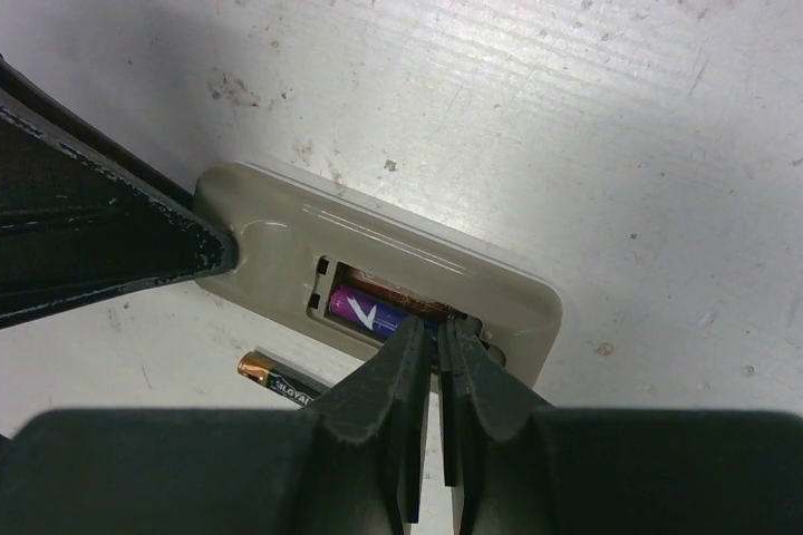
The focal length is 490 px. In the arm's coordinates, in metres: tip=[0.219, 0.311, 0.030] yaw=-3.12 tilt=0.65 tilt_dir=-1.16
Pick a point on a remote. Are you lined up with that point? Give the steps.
Remote: at (263, 217)
Where the gripper would land if lowered vertically: (437, 319)
Offset right in the image ≈ -0.058 m
Offset up in the image ≈ 0.030 m
Image right, in the arm's axes = (cos(yaw), sin(yaw)) = (cos(-3.12), sin(-3.12)) = (-1.000, -0.022)
Image up, in the arm's axes = (-sin(yaw), cos(yaw)) = (0.022, -1.000)
Move = offset right × image right + offset up × image up = -0.058 × (-1.000, -0.022) + 0.030 × (0.022, -1.000) = (0.059, -0.029) m
Goal = tip + move = (0.219, 0.311) + (0.059, -0.029) = (0.278, 0.282) m
Distance to move = √(0.059² + (-0.029)²) = 0.066 m
Lined up (within 0.02 m)? 0.066 ≥ 0.02, so no
